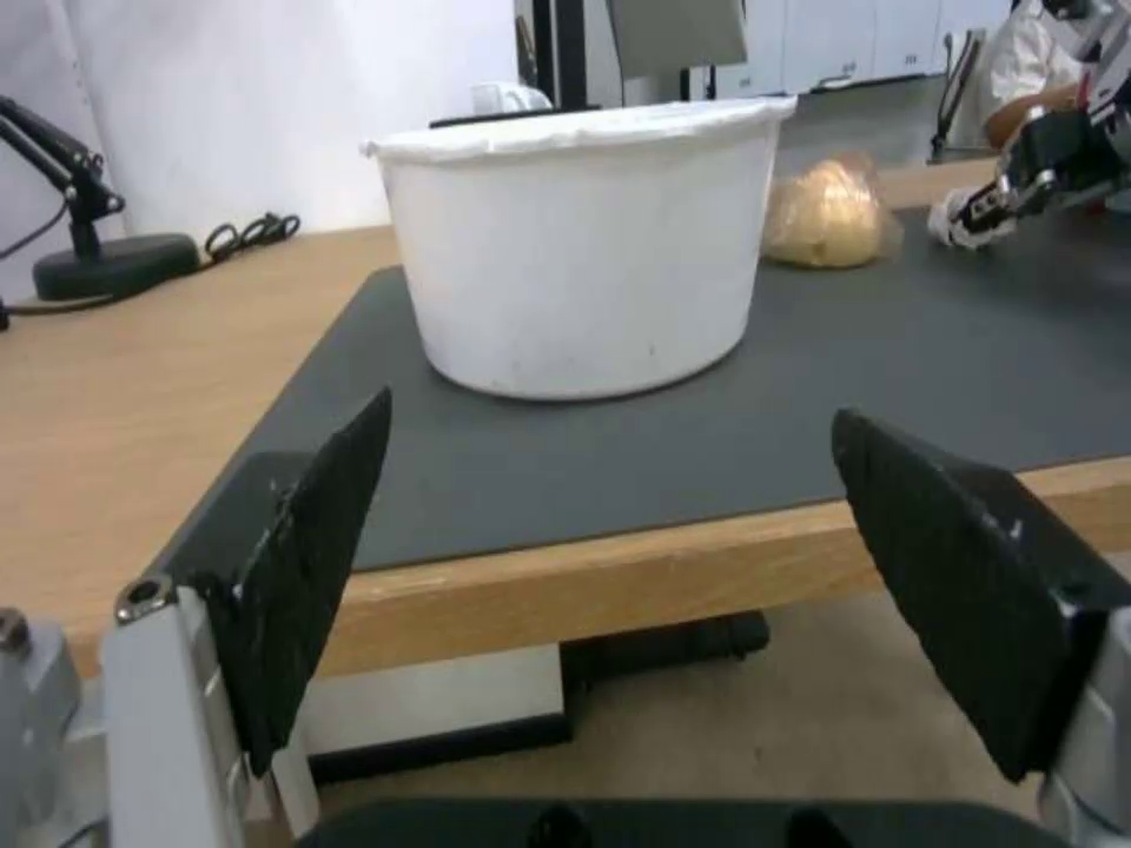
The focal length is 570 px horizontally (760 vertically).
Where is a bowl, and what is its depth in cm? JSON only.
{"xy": [579, 246], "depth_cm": 23.6}
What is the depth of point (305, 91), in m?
0.722
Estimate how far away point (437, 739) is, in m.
1.078
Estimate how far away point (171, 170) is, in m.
0.727
